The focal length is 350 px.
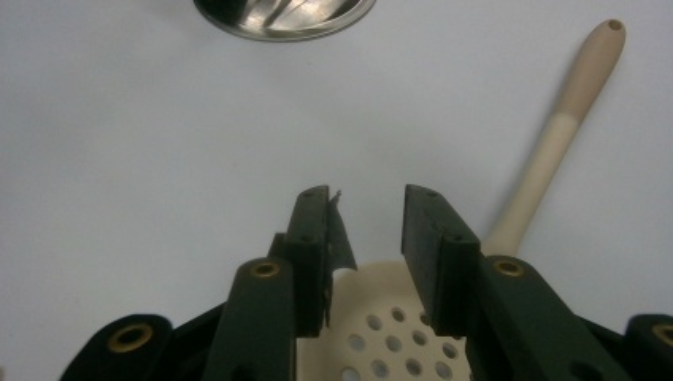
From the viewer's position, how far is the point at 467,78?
0.233m

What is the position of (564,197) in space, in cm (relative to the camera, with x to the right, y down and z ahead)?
(12.5, 0.3, 18.7)

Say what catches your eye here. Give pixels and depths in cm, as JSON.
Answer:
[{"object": "slotted spoon", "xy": [548, 150], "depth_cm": 18.5}]

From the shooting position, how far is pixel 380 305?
13.6 centimetres

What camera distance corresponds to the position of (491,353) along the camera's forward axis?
0.063 metres

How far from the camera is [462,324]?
7.6 cm

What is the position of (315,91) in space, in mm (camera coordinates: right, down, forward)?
(-13, -65, 223)

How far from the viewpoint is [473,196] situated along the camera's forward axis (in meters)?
0.189

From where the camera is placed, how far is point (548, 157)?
183mm

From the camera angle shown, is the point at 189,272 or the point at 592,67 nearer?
the point at 189,272

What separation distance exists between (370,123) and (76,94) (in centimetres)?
18.5

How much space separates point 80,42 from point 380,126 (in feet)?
0.703

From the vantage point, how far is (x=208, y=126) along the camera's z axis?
0.679 ft

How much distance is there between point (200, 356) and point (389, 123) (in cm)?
17.6

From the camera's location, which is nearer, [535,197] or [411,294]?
[411,294]

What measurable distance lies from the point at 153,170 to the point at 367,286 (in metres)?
0.135

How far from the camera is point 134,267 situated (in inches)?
6.53

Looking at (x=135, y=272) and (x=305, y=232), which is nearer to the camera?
(x=305, y=232)
